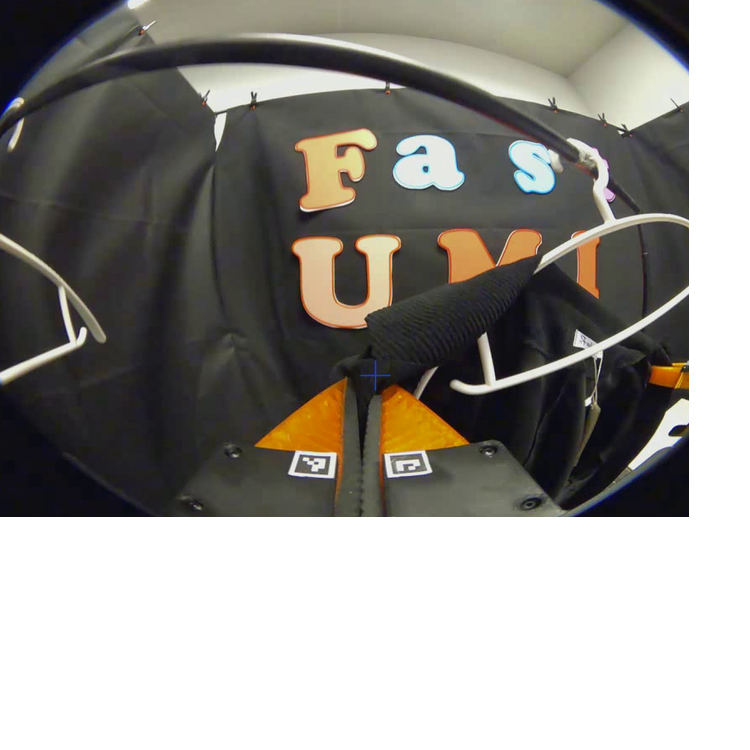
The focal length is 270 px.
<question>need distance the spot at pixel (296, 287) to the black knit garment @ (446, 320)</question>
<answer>Estimated: 720 mm.</answer>
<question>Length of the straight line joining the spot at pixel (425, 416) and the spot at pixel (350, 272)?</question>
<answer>Estimated: 676 mm.</answer>
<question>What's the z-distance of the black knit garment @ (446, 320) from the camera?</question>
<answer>Around 129 mm.</answer>
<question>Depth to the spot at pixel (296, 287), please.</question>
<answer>Around 817 mm.</answer>
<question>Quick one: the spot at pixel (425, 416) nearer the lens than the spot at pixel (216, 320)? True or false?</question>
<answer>true</answer>
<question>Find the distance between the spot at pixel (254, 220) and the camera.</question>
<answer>Approximately 881 mm.</answer>
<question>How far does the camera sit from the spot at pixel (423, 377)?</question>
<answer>Close to 140 mm.</answer>
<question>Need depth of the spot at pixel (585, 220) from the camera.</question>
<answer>Around 636 mm.</answer>
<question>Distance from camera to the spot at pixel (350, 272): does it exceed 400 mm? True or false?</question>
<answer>true</answer>
